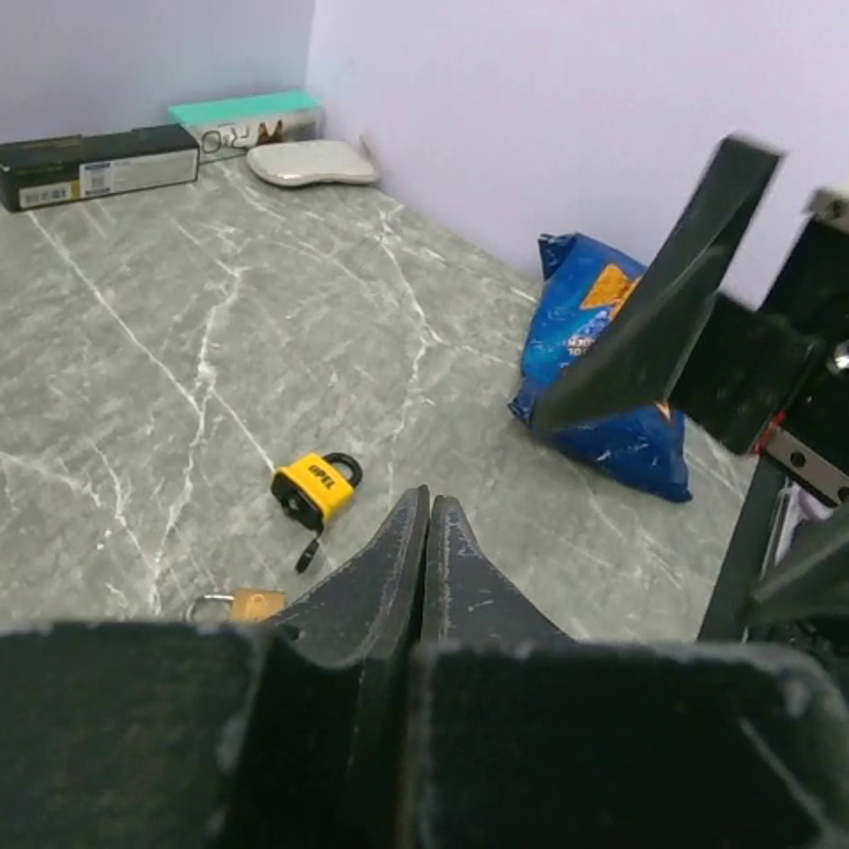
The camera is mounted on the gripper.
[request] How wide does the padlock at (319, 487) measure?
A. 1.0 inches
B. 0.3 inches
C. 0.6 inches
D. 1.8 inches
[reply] D. 1.8 inches
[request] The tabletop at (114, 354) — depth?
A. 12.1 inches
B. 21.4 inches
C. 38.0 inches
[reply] B. 21.4 inches
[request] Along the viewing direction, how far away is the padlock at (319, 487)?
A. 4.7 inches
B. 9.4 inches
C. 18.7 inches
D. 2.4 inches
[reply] C. 18.7 inches
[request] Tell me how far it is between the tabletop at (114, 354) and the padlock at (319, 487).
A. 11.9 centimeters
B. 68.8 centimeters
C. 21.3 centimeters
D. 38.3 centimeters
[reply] C. 21.3 centimeters
